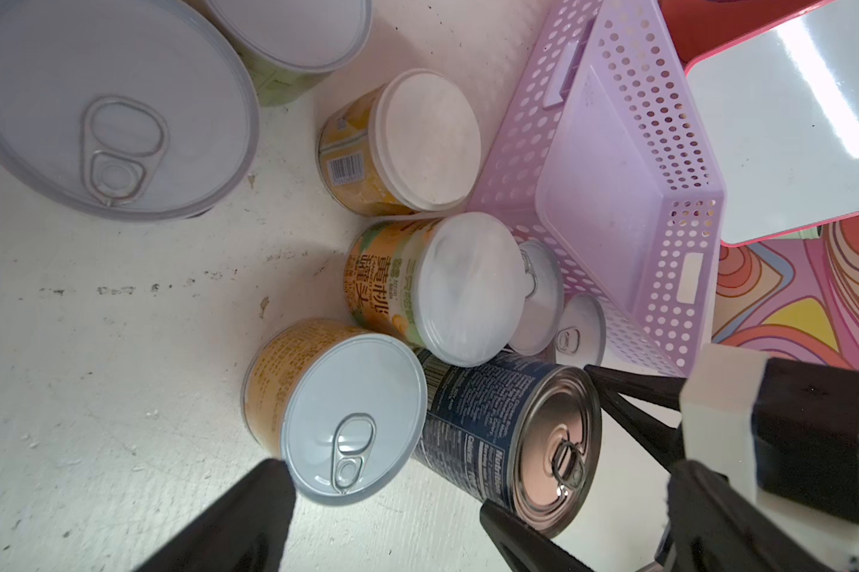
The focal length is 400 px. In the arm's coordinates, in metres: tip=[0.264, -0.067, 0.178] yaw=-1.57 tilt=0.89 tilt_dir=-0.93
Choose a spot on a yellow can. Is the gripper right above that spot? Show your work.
Yellow can: at (336, 381)
Going straight down, the gripper lands at: (302, 386)
Gap right in the image ≈ 0.015 m
Gap up in the image ≈ -0.001 m
Image right, in the arm's axes = (cos(yaw), sin(yaw)) = (cos(-1.57), sin(-1.57)) = (0.001, -1.000)
Image up, in the arm's axes = (-sin(yaw), cos(yaw)) = (1.000, 0.001)
Move = gap right × image right + gap up × image up = 0.015 × (0.001, -1.000) + (-0.001) × (1.000, 0.001) = (-0.001, -0.015) m
Target = tip + move = (0.264, -0.067) + (-0.001, -0.015) = (0.263, -0.082) m
Length of the move = √((-0.001)² + (-0.015)²) = 0.015 m
Lined up (within 0.02 m)? 0.015 < 0.02, so yes
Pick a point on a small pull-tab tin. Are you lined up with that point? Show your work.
Small pull-tab tin: at (348, 453)
Going straight down, the gripper lands at: (302, 386)
Gap right in the image ≈ 0.021 m
Gap up in the image ≈ -0.033 m
Image right, in the arm's axes = (cos(yaw), sin(yaw)) = (cos(-1.57), sin(-1.57)) = (0.001, -1.000)
Image up, in the arm's axes = (-sin(yaw), cos(yaw)) = (1.000, 0.001)
Move = gap right × image right + gap up × image up = 0.021 × (0.001, -1.000) + (-0.033) × (1.000, 0.001) = (-0.033, -0.021) m
Target = tip + move = (0.264, -0.067) + (-0.033, -0.021) = (0.231, -0.088) m
Length of the move = √((-0.033)² + (-0.021)²) = 0.039 m
Lined up (within 0.02 m)? 0.039 ≥ 0.02, so no
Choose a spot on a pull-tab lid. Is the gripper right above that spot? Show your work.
Pull-tab lid: at (107, 92)
Going straight down, the gripper lands at: (302, 386)
Gap right in the image ≈ -0.063 m
Gap up in the image ≈ 0.101 m
Image right, in the arm's axes = (cos(yaw), sin(yaw)) = (cos(-1.57), sin(-1.57)) = (0.001, -1.000)
Image up, in the arm's axes = (-sin(yaw), cos(yaw)) = (1.000, 0.001)
Move = gap right × image right + gap up × image up = -0.063 × (0.001, -1.000) + 0.101 × (1.000, 0.001) = (0.101, 0.063) m
Target = tip + move = (0.264, -0.067) + (0.101, 0.063) = (0.365, -0.004) m
Length of the move = √(0.101² + 0.063²) = 0.119 m
Lined up (within 0.02 m)? 0.119 ≥ 0.02, so no
